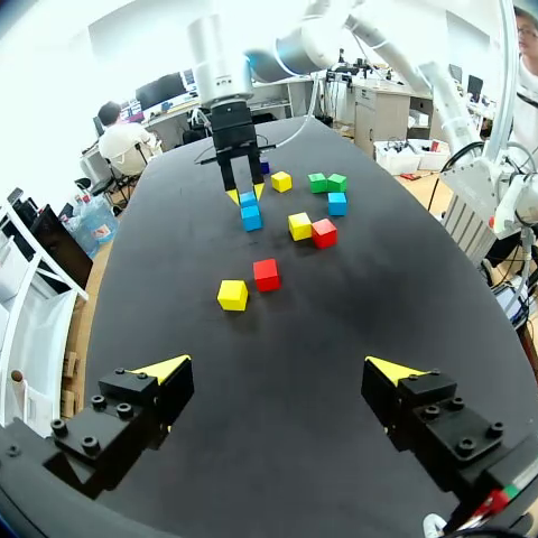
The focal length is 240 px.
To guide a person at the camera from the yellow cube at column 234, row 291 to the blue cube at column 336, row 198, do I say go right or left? right
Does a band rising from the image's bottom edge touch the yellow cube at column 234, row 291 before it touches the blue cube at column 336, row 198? yes
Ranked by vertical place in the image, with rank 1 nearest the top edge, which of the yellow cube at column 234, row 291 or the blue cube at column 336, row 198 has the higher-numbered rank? the yellow cube
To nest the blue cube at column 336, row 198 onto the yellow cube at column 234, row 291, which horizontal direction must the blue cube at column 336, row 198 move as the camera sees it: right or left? left
